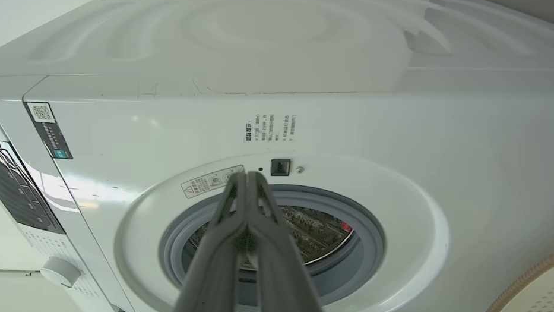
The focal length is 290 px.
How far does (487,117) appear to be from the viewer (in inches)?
11.68

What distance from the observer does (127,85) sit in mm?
259

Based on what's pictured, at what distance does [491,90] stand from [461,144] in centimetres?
5.7

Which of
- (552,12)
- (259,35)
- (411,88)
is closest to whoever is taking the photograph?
(411,88)

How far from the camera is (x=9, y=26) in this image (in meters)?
0.68

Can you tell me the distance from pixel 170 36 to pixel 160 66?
11.8 centimetres

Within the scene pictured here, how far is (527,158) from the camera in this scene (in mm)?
334

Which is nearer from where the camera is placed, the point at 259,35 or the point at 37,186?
the point at 37,186

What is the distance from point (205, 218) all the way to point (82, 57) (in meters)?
0.24

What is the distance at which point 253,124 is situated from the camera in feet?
0.90

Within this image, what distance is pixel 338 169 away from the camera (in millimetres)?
343

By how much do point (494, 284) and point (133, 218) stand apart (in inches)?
23.24

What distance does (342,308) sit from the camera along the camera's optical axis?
1.857ft

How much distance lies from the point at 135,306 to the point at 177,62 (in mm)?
435

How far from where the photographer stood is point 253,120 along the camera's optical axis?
271 millimetres

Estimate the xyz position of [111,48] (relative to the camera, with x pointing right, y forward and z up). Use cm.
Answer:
(-20.5, 34.2, 13.4)

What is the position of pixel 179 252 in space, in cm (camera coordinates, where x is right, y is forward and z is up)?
(-14.5, 41.7, -14.4)

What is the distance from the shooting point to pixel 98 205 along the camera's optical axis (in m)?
0.32

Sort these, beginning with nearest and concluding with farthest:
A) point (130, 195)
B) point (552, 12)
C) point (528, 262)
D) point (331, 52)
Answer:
point (130, 195) → point (331, 52) → point (528, 262) → point (552, 12)

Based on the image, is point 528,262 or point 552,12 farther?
point 552,12

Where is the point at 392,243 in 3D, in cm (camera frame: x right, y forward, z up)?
(16.9, 44.5, -12.8)

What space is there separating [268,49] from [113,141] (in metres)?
0.21

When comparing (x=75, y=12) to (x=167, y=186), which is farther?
(x=75, y=12)
